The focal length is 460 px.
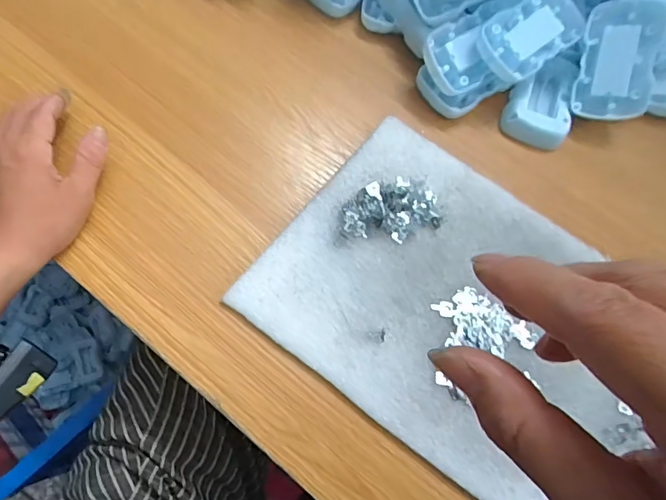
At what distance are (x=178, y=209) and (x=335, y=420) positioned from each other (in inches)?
7.60

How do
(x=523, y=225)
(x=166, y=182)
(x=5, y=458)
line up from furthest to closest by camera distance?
(x=5, y=458) > (x=523, y=225) > (x=166, y=182)

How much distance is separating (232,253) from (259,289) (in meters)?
0.037

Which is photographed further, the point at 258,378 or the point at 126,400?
the point at 126,400

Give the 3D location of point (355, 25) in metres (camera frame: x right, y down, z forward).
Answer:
(0.017, -0.207, 0.438)

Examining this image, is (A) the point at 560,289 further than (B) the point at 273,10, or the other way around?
(B) the point at 273,10

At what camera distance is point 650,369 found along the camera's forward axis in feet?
0.345

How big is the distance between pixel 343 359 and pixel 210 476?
0.571 feet

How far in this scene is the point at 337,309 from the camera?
0.329 m

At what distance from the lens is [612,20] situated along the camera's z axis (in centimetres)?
40.0

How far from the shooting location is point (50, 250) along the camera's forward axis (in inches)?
11.74

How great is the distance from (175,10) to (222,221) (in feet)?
0.691

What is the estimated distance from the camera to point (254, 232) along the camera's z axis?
0.348 meters

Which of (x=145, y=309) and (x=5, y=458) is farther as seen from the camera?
(x=5, y=458)

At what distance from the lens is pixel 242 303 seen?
320mm

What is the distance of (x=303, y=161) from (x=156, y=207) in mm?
123

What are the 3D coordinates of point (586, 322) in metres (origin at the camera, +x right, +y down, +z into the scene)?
(0.058, 0.017, 0.115)

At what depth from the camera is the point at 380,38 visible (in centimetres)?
43.5

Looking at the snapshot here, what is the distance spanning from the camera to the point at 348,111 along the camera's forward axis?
0.407m

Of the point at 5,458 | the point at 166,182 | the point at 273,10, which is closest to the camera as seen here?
the point at 166,182

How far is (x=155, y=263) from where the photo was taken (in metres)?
0.323

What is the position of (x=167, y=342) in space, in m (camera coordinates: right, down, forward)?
(-0.117, 0.066, 0.306)

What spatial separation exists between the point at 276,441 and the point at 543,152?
0.322 m
